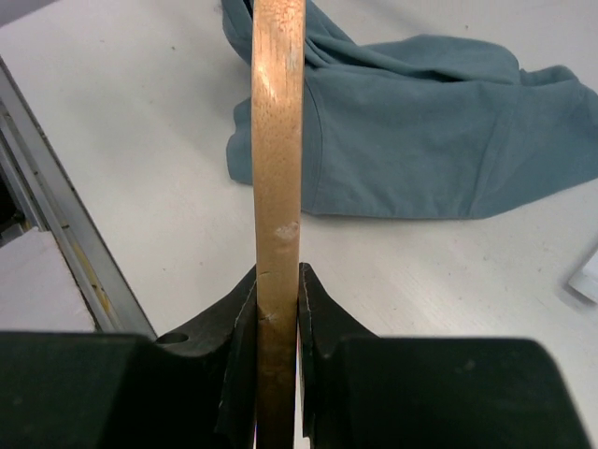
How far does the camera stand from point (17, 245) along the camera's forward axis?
1.294ft

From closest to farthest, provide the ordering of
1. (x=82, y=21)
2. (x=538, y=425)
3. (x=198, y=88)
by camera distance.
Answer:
(x=538, y=425) < (x=198, y=88) < (x=82, y=21)

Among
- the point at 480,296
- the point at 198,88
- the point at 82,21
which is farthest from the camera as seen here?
the point at 82,21

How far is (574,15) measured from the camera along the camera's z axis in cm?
48.1

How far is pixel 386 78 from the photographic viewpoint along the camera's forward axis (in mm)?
335

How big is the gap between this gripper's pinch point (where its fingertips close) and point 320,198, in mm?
206

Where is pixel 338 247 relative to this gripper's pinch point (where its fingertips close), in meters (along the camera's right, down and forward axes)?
(0.045, 0.001, 0.213)

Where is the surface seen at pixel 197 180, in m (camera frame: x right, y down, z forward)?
(-0.115, -0.056, 0.414)

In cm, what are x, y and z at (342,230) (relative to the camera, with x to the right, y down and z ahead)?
(4.3, 0.1, 37.0)

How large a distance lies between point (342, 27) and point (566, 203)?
363 mm

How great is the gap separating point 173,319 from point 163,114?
0.267 meters

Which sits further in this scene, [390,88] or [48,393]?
[390,88]

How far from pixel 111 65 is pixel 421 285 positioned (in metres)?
0.509

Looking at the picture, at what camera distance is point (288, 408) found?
0.103m

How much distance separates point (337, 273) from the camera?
13.78 inches

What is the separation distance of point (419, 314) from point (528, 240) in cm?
13.2

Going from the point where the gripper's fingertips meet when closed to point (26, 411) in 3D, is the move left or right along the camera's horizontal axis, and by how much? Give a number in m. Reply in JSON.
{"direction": "left", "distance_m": 0.016}

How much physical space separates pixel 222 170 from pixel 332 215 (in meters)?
0.137

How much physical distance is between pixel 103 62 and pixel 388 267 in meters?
0.492

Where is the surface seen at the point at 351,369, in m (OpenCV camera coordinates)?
(0.005, 0.012, 0.033)

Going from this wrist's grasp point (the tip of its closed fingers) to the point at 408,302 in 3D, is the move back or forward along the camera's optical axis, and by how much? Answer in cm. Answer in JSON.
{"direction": "forward", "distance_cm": 18.2}

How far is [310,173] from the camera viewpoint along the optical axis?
34.6cm

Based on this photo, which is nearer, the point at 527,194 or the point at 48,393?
the point at 48,393

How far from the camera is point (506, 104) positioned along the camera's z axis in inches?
13.10

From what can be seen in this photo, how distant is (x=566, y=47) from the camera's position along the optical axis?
456 millimetres

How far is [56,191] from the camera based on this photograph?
43.8 centimetres
